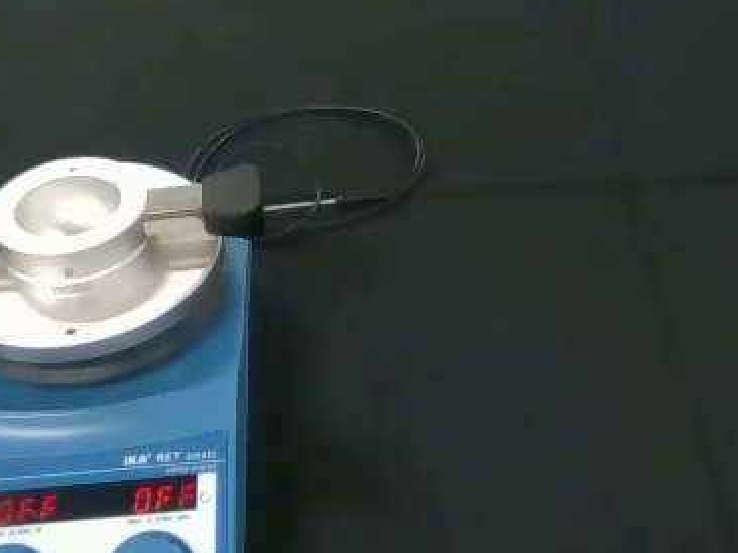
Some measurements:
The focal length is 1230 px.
The scene depth at the spot at pixel (x=7, y=176) is 83.5 centimeters.
When the spot at pixel (x=430, y=45) and the spot at pixel (x=230, y=398) are compared by camera distance, the farther is the spot at pixel (x=430, y=45).
Of the spot at pixel (x=672, y=465) and the spot at pixel (x=626, y=126), nearest the camera position is the spot at pixel (x=672, y=465).
The scene depth at the spot at pixel (x=601, y=305) is 71.1 centimeters.
Relative to the camera, the spot at pixel (x=515, y=200) sits at a depth of 78.8 centimeters.
